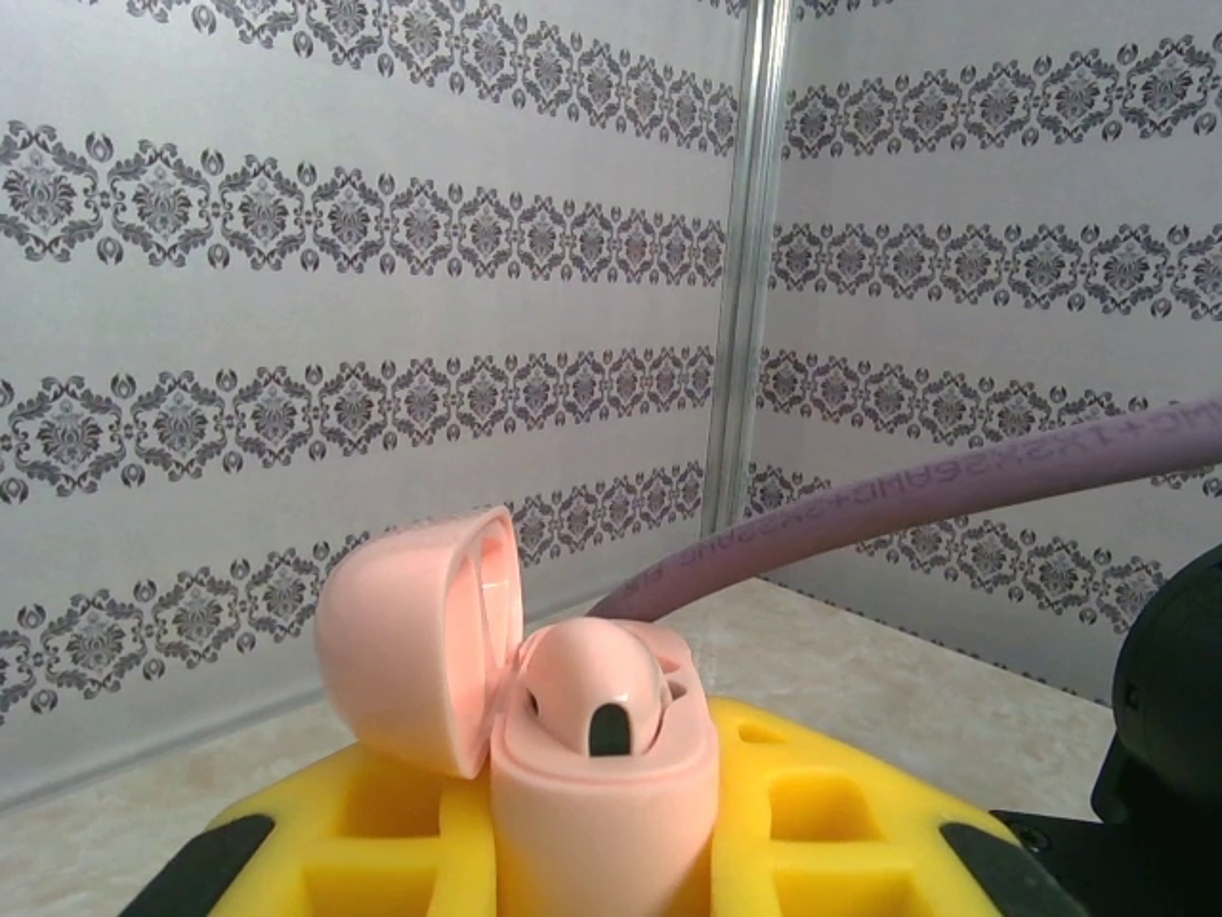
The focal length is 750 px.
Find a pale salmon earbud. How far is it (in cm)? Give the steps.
Location: (592, 679)
Opposite edges: (529, 656), (659, 716)
Size in pixels = √((659 − 529)² + (716 − 656)²) = 143 px
Physical size ≈ 1.3 cm
Distance = focal length × physical size / size in pixels = 750 × 1.3 / 143 = 6.8 cm
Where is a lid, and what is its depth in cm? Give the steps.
Location: (417, 629)
Opposite edges: (413, 527), (428, 768)
Size in pixels = √((428 − 413)² + (768 − 527)²) = 241 px
Physical size ≈ 2.2 cm
Distance = focal length × physical size / size in pixels = 750 × 2.2 / 241 = 6.8 cm
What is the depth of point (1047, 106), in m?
0.622
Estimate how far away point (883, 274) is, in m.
0.740
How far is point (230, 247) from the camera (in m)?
0.475
